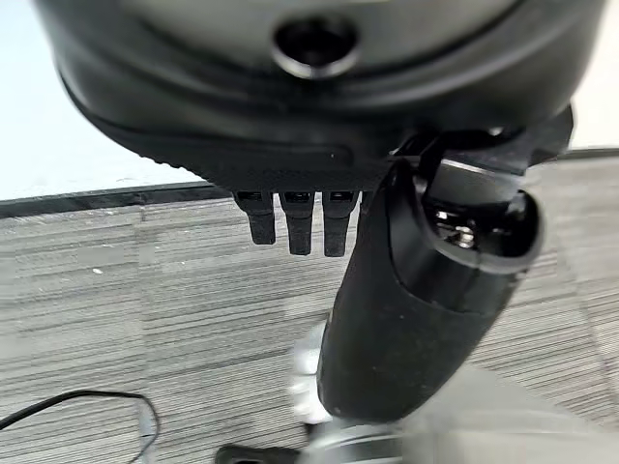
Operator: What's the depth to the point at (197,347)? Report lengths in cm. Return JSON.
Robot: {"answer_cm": 48.8}
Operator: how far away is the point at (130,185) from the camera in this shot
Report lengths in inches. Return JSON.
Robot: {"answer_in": 19.6}
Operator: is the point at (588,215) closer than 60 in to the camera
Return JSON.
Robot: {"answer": true}
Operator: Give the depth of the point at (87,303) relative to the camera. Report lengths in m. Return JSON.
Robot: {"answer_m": 0.483}
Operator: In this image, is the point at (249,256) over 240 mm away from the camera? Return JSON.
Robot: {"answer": true}
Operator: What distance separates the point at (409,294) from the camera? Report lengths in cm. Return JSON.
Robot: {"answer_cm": 6.3}
